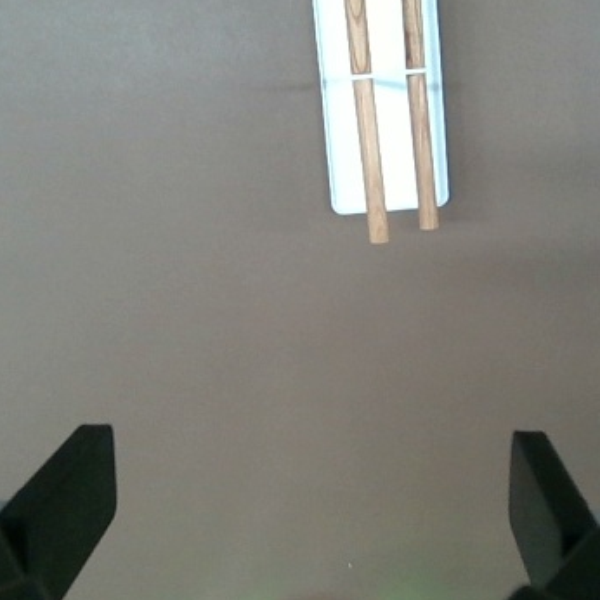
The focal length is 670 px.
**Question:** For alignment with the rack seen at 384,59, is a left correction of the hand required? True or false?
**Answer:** false

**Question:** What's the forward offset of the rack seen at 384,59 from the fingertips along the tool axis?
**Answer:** The approach-axis offset between the TCP and the rack seen at 384,59 is 40.7 centimetres.

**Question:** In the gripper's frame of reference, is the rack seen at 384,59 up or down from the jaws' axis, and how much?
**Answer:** In the gripper frame, the vertical correction needed to align with the rack seen at 384,59 is 15.6 centimetres up.

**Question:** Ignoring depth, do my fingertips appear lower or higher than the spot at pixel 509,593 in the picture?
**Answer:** The fingertips are higher in the picture.

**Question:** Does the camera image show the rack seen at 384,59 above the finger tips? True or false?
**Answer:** True.

